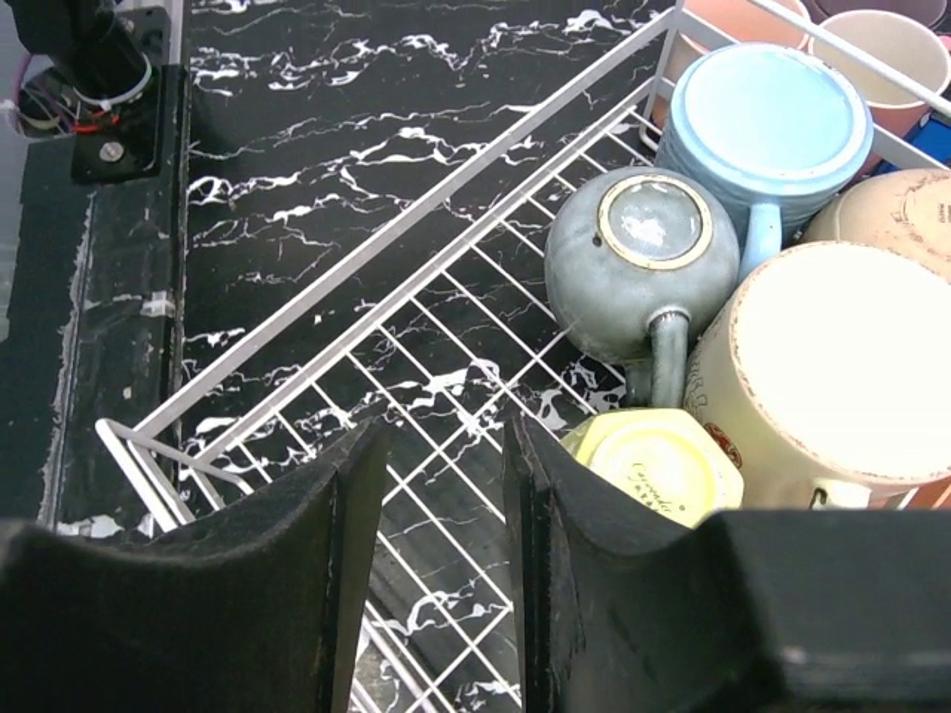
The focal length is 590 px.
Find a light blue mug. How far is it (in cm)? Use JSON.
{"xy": [770, 129], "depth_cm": 29.4}
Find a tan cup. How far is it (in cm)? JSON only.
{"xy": [767, 28], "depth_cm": 40.6}
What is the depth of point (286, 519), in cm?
8.0
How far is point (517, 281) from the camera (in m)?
0.415
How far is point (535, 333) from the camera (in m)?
0.399
